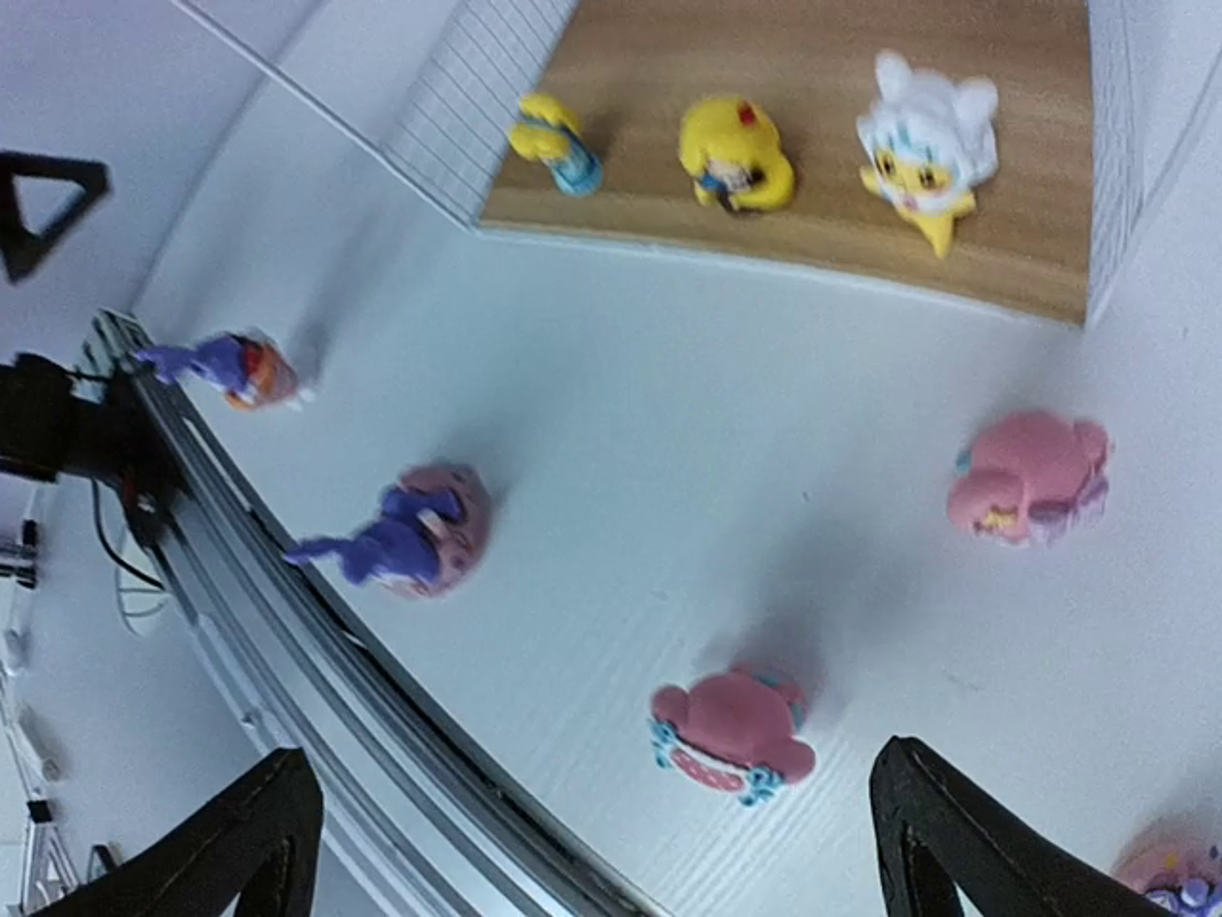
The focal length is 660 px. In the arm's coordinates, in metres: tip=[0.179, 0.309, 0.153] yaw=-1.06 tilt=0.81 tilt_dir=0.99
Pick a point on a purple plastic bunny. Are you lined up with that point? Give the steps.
Purple plastic bunny: pixel (405, 549)
Spot straight below the gripper: (752, 700)
Error right in the image ≈ -0.143 m
Error up in the image ≈ 0.055 m
Image right, in the arm's axes = (cos(yaw), sin(yaw)) = (cos(-1.06), sin(-1.06)) = (0.489, -0.872)
Image up, in the arm's axes = (-sin(yaw), cos(yaw)) = (0.872, 0.489)
Move = error right × image right + error up × image up = -0.143 × (0.489, -0.872) + 0.055 × (0.872, 0.489) = (-0.022, 0.152) m
Goal = tip + move = (0.179, 0.309) + (-0.022, 0.152) = (0.157, 0.461) m
Length of the move = √((-0.022)² + 0.152²) = 0.154 m
Lined up (within 0.02 m)? 0.154 ≥ 0.02, so no
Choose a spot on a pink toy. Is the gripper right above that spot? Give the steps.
Pink toy: pixel (1033, 482)
Spot straight below the gripper: (752, 700)
Error right in the image ≈ 0.090 m
Error up in the image ≈ 0.058 m
Image right, in the arm's axes = (cos(yaw), sin(yaw)) = (cos(-1.06), sin(-1.06)) = (0.489, -0.872)
Image up, in the arm's axes = (-sin(yaw), cos(yaw)) = (0.872, 0.489)
Move = error right × image right + error up × image up = 0.090 × (0.489, -0.872) + 0.058 × (0.872, 0.489) = (0.095, -0.050) m
Goal = tip + move = (0.179, 0.309) + (0.095, -0.050) = (0.274, 0.259) m
Length of the move = √(0.095² + (-0.050)²) = 0.107 m
Lined up (within 0.02 m)? 0.107 ≥ 0.02, so no
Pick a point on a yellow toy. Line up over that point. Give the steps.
Yellow toy: pixel (545, 134)
Spot straight below the gripper: (752, 700)
Error right in the image ≈ -0.068 m
Error up in the image ≈ 0.226 m
Image right, in the arm's axes = (cos(yaw), sin(yaw)) = (cos(-1.06), sin(-1.06)) = (0.489, -0.872)
Image up, in the arm's axes = (-sin(yaw), cos(yaw)) = (0.872, 0.489)
Move = error right × image right + error up × image up = -0.068 × (0.489, -0.872) + 0.226 × (0.872, 0.489) = (0.164, 0.170) m
Goal = tip + move = (0.179, 0.309) + (0.164, 0.170) = (0.343, 0.479) m
Length of the move = √(0.164² + 0.170²) = 0.236 m
Already lined up (within 0.02 m)? 0.236 ≥ 0.02, so no
